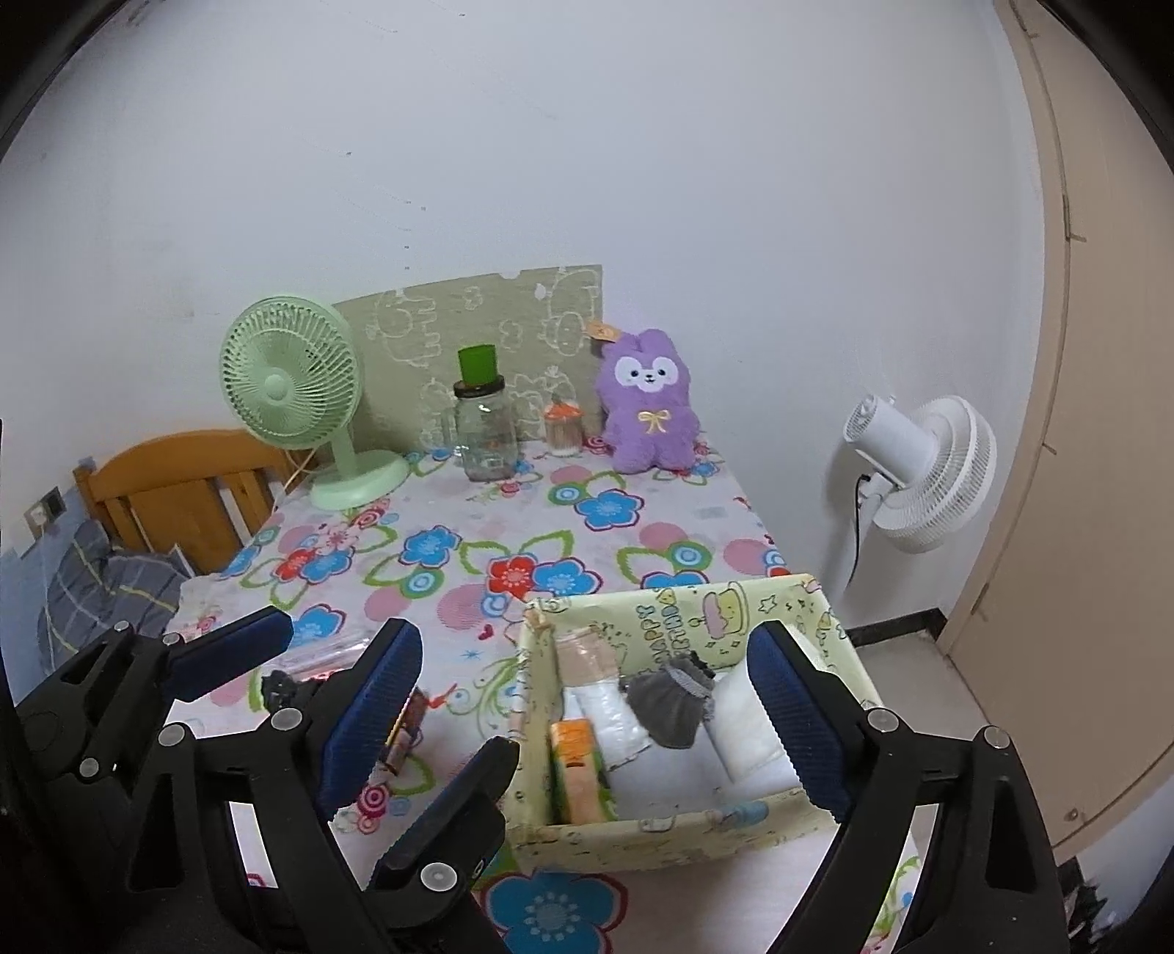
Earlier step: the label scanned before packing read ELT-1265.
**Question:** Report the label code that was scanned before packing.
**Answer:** ELT-1265

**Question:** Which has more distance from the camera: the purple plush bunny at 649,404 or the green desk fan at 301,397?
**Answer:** The purple plush bunny.

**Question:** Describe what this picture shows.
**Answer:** Black gripper fingers with blue pads reach over a table with a floral cloth, which holds an open patterned box of small items, a green fan, jars and a purple plush toy.

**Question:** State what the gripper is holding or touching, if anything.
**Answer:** The gripper doesn't appear to be holding anything.

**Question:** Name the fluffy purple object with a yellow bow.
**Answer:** a plush toy

